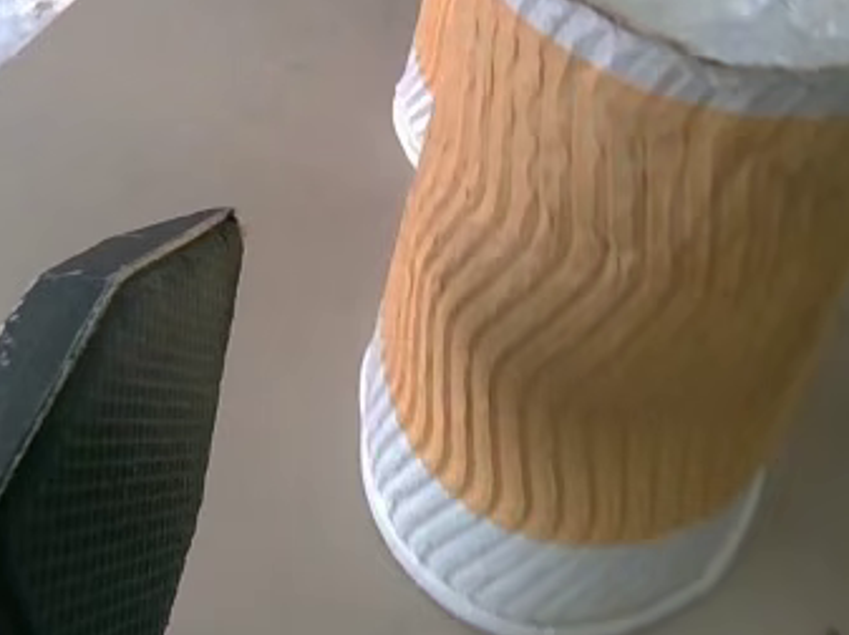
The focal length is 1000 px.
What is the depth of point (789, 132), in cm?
9.1
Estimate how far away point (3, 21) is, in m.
0.214
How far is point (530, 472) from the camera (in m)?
0.118
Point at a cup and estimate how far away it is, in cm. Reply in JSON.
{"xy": [683, 61], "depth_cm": 8.9}
